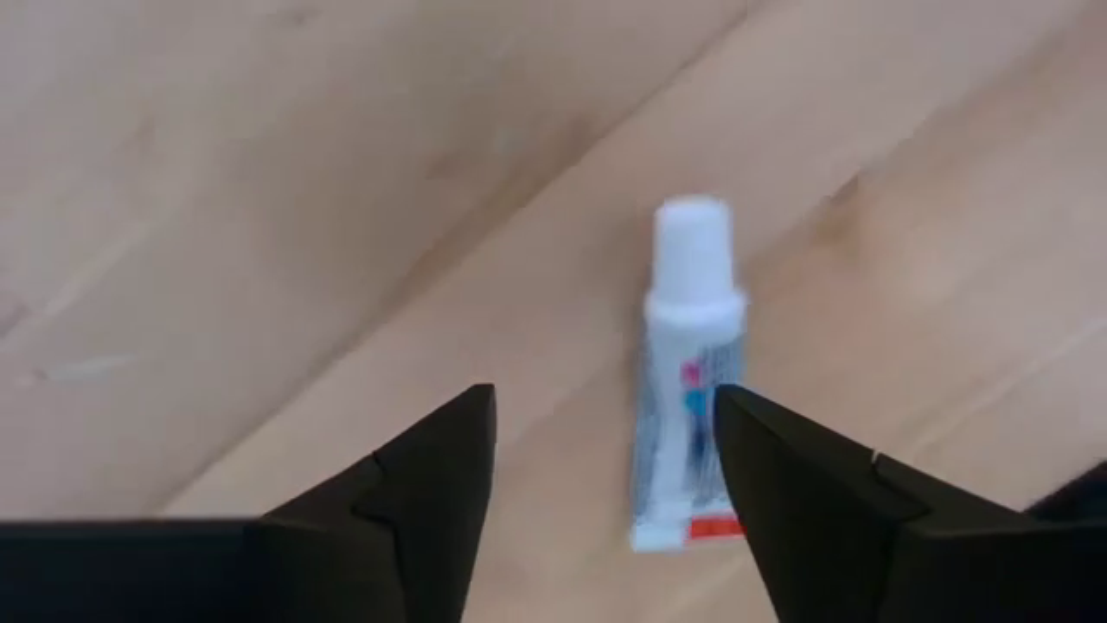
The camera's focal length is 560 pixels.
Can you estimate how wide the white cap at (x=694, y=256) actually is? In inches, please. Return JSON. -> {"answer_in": 0.7}
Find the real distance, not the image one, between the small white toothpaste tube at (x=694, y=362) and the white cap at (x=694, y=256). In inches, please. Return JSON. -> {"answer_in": 1.0}
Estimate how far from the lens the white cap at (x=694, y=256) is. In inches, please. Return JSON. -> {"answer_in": 4.6}
